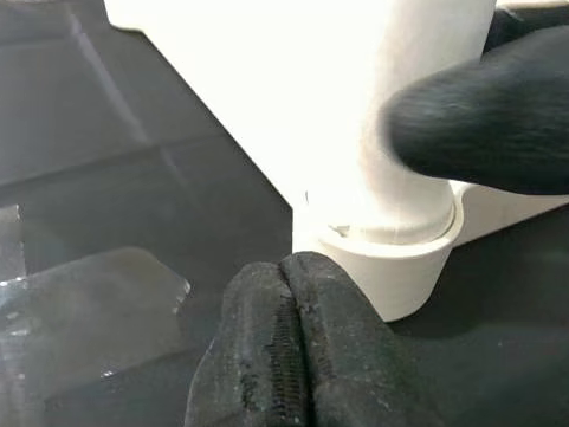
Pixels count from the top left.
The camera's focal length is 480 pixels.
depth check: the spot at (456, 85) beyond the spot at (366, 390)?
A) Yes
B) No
A)
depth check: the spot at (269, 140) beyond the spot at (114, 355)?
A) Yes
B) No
A)
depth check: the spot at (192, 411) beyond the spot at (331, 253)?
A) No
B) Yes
A)
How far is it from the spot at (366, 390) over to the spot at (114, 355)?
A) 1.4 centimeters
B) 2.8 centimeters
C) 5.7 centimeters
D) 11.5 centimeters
D)
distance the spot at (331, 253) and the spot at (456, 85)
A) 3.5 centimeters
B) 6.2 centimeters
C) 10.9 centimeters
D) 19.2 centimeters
B)
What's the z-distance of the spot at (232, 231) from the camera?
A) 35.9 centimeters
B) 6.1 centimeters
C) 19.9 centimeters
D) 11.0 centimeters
C)
